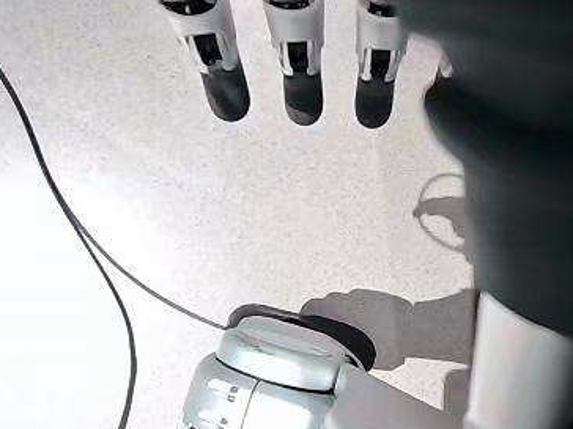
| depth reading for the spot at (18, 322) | 62.4 centimetres |
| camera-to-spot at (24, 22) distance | 68.4 centimetres |
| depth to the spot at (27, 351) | 61.8 centimetres |
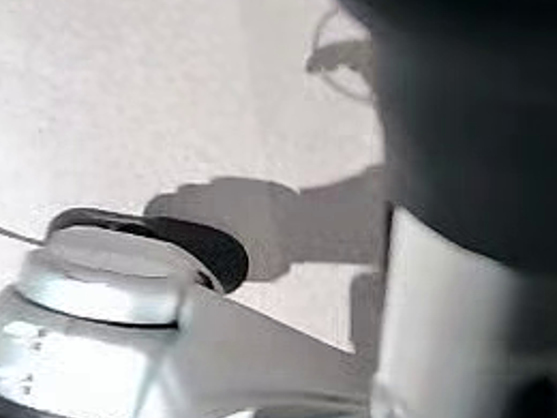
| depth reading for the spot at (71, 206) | 62.2 centimetres |
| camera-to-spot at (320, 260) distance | 70.1 centimetres |
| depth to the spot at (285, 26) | 68.8 centimetres |
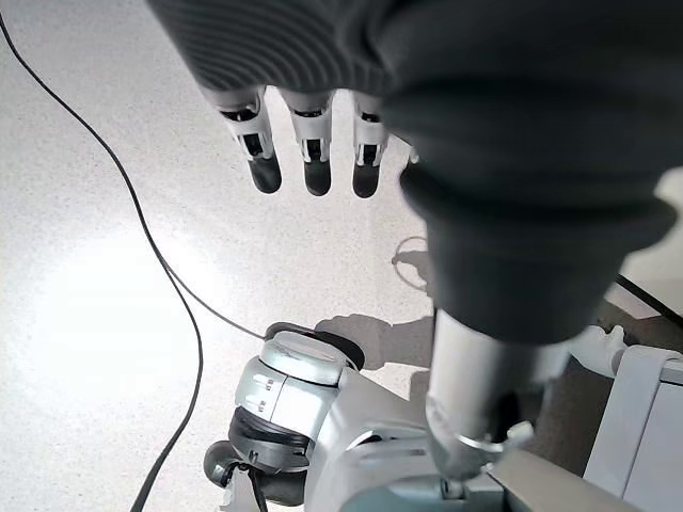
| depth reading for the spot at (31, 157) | 60.9 centimetres |
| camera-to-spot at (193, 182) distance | 64.1 centimetres |
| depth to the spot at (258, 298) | 63.9 centimetres |
